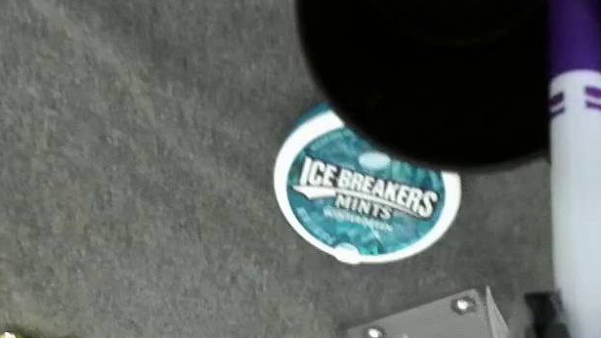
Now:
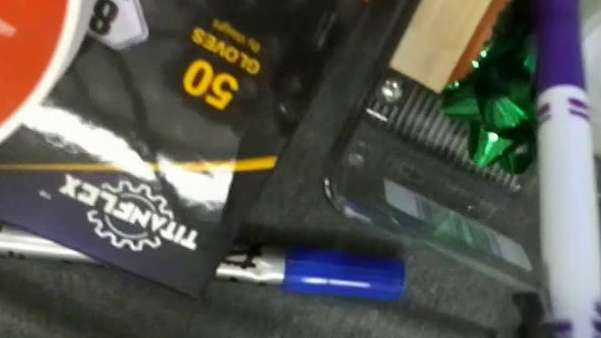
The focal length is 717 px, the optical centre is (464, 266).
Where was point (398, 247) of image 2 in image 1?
out of view
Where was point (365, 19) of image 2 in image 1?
out of view
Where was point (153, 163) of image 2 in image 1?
out of view
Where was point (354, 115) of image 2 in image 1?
out of view
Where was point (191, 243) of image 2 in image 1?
out of view
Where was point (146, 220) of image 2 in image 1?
out of view
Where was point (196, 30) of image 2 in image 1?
out of view
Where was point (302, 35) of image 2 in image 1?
out of view
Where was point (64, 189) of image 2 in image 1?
out of view
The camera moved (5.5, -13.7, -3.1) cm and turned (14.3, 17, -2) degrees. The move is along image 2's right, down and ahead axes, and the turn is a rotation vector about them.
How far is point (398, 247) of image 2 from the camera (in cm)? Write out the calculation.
In image 1: out of view, so can't triangulate
Depth ≈ 27.8 cm
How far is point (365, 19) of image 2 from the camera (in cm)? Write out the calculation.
In image 1: out of view, so can't triangulate
Depth ≈ 19.7 cm
